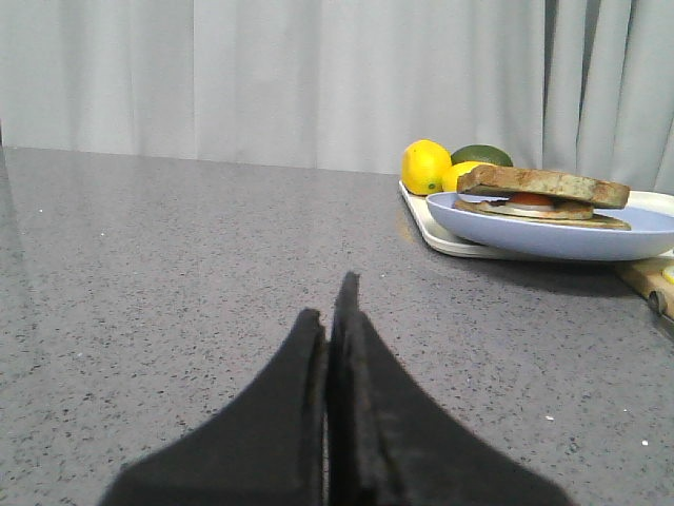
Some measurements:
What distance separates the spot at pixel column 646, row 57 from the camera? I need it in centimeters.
73.9 centimetres

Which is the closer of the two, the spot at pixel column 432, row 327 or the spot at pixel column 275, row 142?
The spot at pixel column 432, row 327

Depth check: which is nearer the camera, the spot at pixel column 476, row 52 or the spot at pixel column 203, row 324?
The spot at pixel column 203, row 324

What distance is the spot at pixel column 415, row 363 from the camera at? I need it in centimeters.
30.1 centimetres

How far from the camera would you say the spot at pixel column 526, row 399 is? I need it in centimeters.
27.6 centimetres

